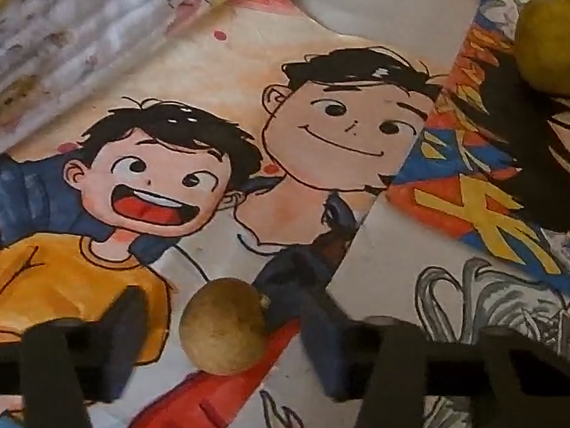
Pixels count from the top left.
**The small round tan fruit at column 220, row 327: how wide? (Unit: mm) Roughly is fine. Spell it out.**
Twenty-five millimetres.

